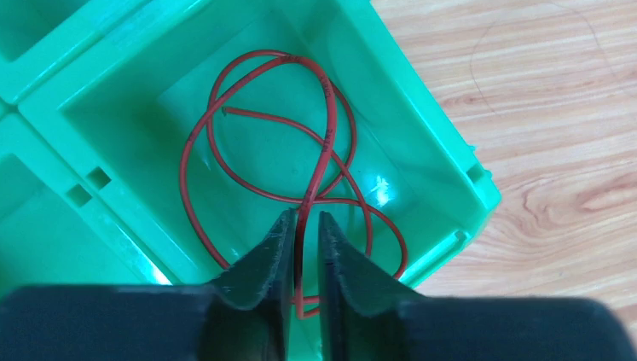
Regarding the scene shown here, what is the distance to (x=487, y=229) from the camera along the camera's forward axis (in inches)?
9.69

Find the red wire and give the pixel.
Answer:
(329,122)

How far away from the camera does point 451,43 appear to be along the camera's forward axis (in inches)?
8.71

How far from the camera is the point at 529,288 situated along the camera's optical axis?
25.9 cm

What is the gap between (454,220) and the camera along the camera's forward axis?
0.193 metres

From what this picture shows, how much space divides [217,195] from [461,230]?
0.135m

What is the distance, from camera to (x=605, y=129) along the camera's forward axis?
0.248 meters

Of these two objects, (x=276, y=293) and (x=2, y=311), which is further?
(x=276, y=293)

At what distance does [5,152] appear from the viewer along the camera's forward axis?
12.1 centimetres

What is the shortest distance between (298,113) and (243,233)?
0.252 ft

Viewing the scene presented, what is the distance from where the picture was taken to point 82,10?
118mm

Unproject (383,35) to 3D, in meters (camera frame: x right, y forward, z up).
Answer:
(0.024, 0.137, 0.054)

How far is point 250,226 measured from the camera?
0.711 feet

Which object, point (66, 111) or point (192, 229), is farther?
point (192, 229)

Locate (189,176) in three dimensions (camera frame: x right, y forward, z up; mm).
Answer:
(-70, 199, 2)

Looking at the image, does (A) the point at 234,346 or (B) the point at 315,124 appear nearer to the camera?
(A) the point at 234,346

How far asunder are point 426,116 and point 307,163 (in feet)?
0.288

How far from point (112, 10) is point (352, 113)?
12.9 cm
